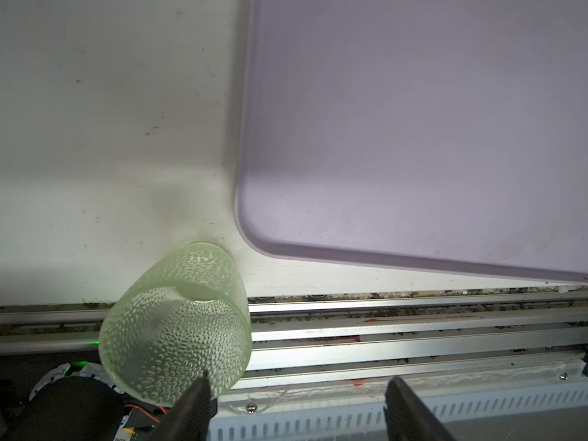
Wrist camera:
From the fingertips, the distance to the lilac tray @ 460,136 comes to 204 mm.
